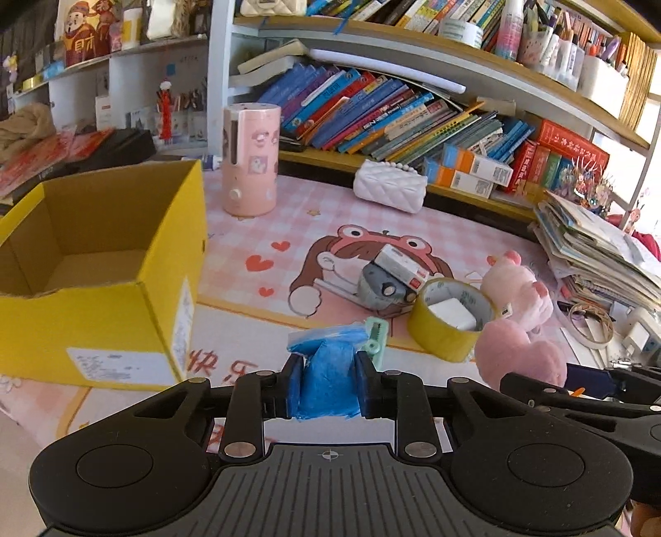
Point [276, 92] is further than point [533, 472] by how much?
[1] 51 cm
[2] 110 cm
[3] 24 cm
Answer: 1
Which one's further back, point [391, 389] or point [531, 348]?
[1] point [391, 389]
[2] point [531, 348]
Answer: 2
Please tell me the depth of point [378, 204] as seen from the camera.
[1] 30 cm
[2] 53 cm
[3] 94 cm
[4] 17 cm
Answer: 2
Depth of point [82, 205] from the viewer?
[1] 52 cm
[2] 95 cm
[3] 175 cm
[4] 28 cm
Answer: 4
